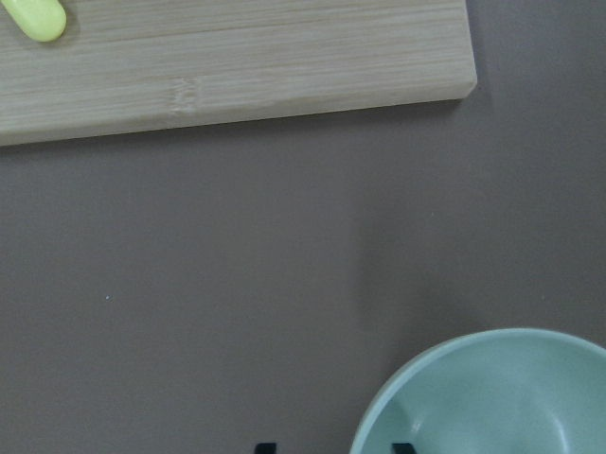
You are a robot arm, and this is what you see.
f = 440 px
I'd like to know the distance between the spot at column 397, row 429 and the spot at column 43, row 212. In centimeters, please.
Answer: 20.2
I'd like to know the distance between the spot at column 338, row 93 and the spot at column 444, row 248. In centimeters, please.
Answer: 9.3
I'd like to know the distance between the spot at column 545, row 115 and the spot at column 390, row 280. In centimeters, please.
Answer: 11.8
